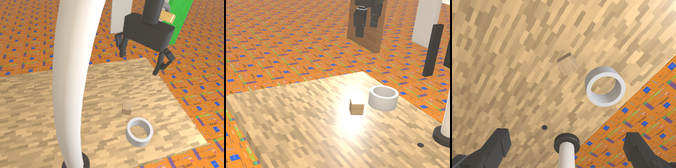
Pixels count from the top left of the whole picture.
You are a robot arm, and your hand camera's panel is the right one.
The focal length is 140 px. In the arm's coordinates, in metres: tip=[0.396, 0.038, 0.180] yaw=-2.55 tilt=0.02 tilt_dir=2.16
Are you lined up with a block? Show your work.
Block: pixel (567, 64)
Where the gripper would land: (568, 66)
Offset right in the image ≈ 0.000 m
Offset up in the image ≈ 0.007 m
Image right, in the arm's axes = (cos(yaw), sin(yaw)) = (cos(-2.55), sin(-2.55)) = (-0.830, -0.558)
Image up, in the arm's axes = (-sin(yaw), cos(yaw)) = (0.558, -0.830)
Move = offset right * image right + offset up * image up = 0.000 * (-0.830, -0.558) + 0.007 * (0.558, -0.830) = (0.004, -0.006) m
New position = tip + move = (0.396, 0.038) + (0.004, -0.006) = (0.400, 0.032) m
Distance to move = sqrt(0.004^2 + (-0.006)^2) = 0.007 m
Lined up (within 0.02 m)? 0.007 < 0.02, so yes
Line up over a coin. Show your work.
Coin: pixel (544, 127)
Where the gripper would land: (568, 66)
Offset right in the image ≈ -0.075 m
Offset up in the image ≈ -0.222 m
Image right, in the arm's axes = (cos(yaw), sin(yaw)) = (cos(-2.55), sin(-2.55)) = (-0.830, -0.558)
Image up, in the arm's axes = (-sin(yaw), cos(yaw)) = (0.558, -0.830)
Move = offset right * image right + offset up * image up = -0.075 * (-0.830, -0.558) + (-0.222) * (0.558, -0.830) = (-0.062, 0.226) m
New position = tip + move = (0.396, 0.038) + (-0.062, 0.226) = (0.334, 0.264) m
Distance to move = sqrt((-0.062)^2 + 0.226^2) = 0.234 m
Already lined up (within 0.02 m)? 0.234 >= 0.02, so no
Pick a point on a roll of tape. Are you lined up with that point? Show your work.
Roll of tape: pixel (608, 96)
Where the gripper would land: (568, 66)
Offset right in the image ≈ 0.114 m
Offset up in the image ≈ -0.091 m
Image right, in the arm's axes = (cos(yaw), sin(yaw)) = (cos(-2.55), sin(-2.55)) = (-0.830, -0.558)
Image up, in the arm's axes = (-sin(yaw), cos(yaw)) = (0.558, -0.830)
Move = offset right * image right + offset up * image up = 0.114 * (-0.830, -0.558) + (-0.091) * (0.558, -0.830) = (-0.145, 0.012) m
New position = tip + move = (0.396, 0.038) + (-0.145, 0.012) = (0.251, 0.050) m
Distance to move = sqrt((-0.145)^2 + 0.012^2) = 0.145 m
Lined up (within 0.02 m)? 0.145 >= 0.02, so no
